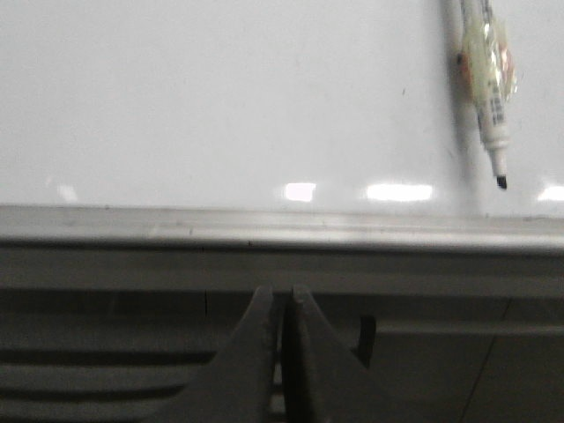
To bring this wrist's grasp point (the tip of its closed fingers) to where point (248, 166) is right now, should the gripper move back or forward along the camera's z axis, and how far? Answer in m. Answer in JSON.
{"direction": "forward", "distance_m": 0.136}

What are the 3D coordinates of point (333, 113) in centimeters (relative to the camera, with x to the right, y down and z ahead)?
(3.0, -4.7, 25.5)

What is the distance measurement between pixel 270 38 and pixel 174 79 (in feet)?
0.198

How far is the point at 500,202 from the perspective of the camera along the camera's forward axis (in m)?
0.258

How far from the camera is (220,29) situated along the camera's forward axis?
0.831 feet

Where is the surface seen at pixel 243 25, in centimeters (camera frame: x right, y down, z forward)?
(-2.3, -9.8, 25.4)

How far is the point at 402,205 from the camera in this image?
25.5cm

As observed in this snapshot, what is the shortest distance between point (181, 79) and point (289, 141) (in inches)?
2.82

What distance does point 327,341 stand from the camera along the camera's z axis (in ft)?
0.277

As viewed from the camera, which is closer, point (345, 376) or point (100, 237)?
point (345, 376)

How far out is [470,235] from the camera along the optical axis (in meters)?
0.253

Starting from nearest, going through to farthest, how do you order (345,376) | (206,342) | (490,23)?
(345,376) < (490,23) < (206,342)

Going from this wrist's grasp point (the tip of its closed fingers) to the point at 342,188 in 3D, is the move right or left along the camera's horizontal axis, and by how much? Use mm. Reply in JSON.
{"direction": "right", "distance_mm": 35}

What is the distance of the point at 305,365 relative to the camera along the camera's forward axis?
0.077m

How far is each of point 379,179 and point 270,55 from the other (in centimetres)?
9.6

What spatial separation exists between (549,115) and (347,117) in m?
0.120

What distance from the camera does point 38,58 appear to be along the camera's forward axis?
9.81 inches

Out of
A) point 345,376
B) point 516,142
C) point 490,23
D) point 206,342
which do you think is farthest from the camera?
point 206,342

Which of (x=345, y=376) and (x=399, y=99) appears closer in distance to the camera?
(x=345, y=376)

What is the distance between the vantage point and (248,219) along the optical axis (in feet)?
0.827

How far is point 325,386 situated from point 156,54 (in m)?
0.228

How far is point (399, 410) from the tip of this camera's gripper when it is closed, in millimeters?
55

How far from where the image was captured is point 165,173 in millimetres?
251

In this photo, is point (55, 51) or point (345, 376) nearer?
point (345, 376)

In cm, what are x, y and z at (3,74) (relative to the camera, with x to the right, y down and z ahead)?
(-15.8, -6.8, 24.8)

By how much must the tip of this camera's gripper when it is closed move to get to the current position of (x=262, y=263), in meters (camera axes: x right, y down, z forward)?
(-0.011, 0.008, 0.136)

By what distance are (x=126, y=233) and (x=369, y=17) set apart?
0.616ft
